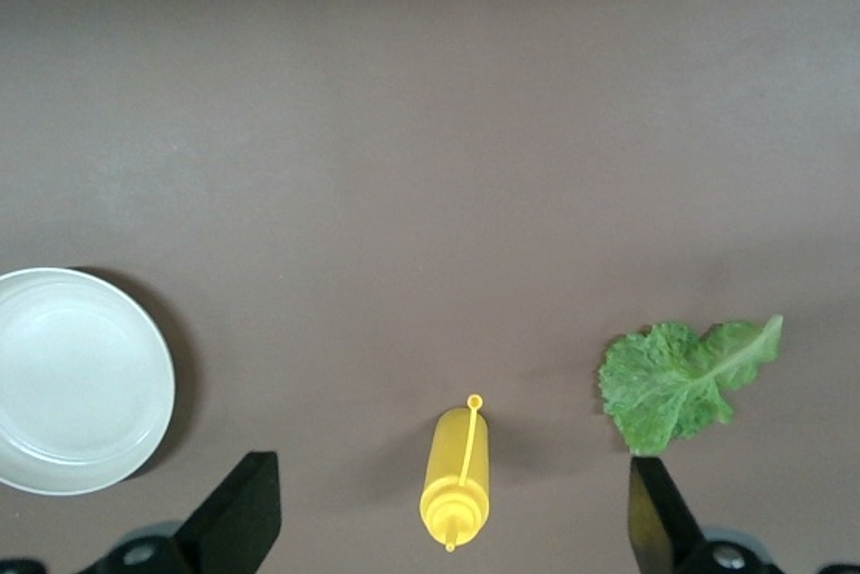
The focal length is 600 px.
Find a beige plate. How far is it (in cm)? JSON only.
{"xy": [70, 382], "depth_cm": 52.4}
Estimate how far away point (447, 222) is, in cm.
53.1
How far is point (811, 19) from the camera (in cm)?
52.8
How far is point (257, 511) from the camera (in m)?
0.14
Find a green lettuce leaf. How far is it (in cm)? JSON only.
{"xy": [679, 378], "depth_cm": 53.0}
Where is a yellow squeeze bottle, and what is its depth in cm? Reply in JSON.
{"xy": [455, 480], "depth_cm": 41.5}
